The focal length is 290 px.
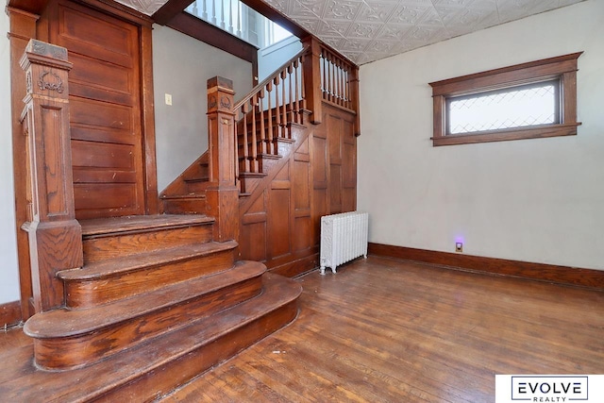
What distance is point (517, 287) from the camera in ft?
9.31

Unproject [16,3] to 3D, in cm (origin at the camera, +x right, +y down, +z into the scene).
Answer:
(-206, -143, 207)

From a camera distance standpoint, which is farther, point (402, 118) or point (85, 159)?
point (402, 118)

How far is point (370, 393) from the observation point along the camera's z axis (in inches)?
55.6

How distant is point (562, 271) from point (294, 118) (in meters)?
3.24

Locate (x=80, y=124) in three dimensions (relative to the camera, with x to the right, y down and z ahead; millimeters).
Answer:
(-1967, -688, 2551)

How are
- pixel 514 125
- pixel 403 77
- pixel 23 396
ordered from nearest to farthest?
pixel 23 396
pixel 514 125
pixel 403 77

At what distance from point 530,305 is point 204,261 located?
268cm

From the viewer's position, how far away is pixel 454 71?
346cm

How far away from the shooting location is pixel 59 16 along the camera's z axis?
2416 millimetres

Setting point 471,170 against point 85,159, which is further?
point 471,170

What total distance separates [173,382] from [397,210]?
3.28 m

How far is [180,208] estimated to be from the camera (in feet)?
9.04

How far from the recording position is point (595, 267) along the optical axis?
9.14 feet

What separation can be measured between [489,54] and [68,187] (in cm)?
409

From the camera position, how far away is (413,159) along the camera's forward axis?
3.80 metres

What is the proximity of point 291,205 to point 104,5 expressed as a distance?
2546 mm

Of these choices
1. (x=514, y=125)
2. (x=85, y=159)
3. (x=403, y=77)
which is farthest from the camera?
(x=403, y=77)

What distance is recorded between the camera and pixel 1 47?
2.10 m

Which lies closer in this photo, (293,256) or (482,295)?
(482,295)

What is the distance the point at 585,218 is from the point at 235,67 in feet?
14.3

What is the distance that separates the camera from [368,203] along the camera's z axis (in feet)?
13.9

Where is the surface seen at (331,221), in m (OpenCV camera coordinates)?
(0.35, 0.23, 3.37)
